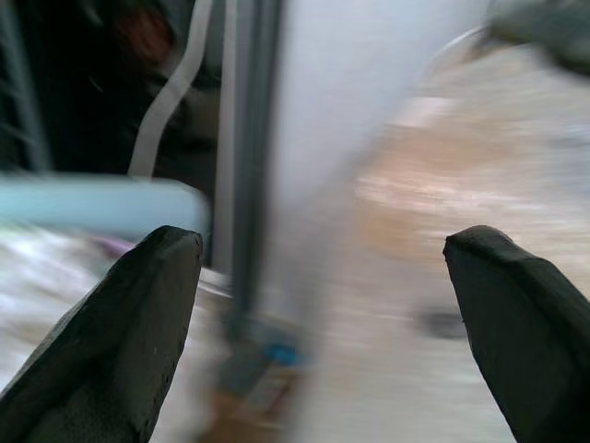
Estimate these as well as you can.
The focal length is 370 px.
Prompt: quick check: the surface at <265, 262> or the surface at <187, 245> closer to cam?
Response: The surface at <187, 245>.

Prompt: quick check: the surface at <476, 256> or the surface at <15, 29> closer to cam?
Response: The surface at <476, 256>.

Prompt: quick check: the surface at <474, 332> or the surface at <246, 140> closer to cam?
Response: The surface at <474, 332>.

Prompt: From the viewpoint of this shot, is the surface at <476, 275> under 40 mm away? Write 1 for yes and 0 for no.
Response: 0

